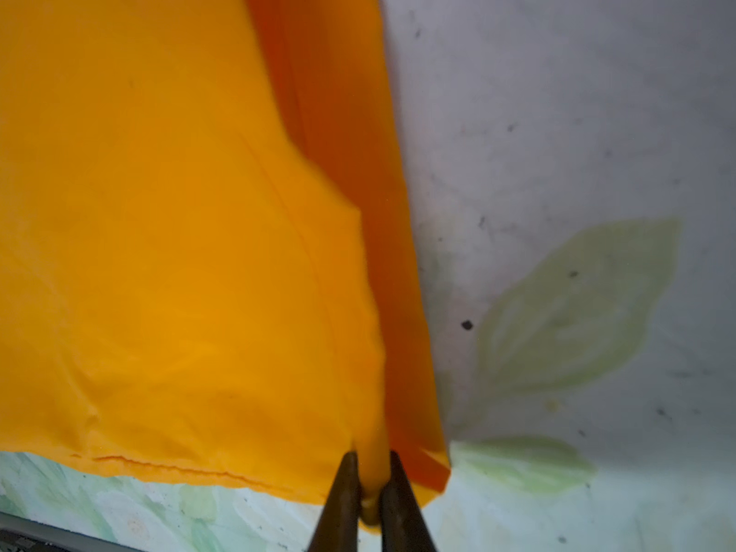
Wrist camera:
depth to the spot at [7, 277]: 14.3 centimeters
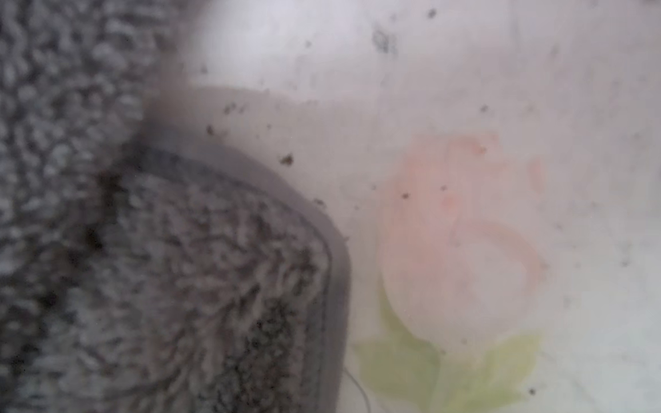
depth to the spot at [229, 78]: 7.1 centimeters
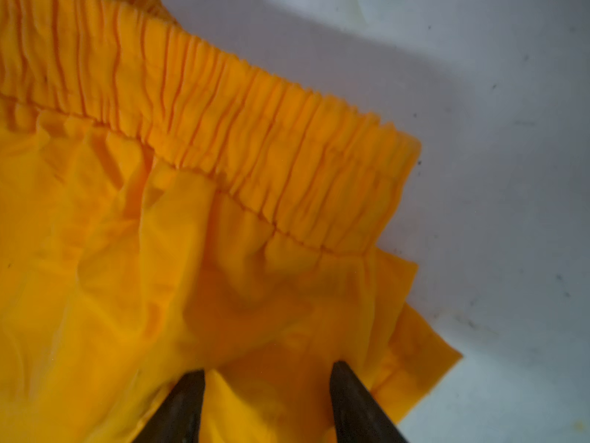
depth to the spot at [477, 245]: 12.2 centimeters
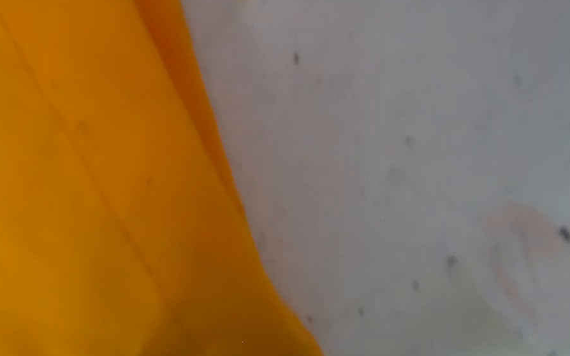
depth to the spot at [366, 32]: 8.5 centimeters
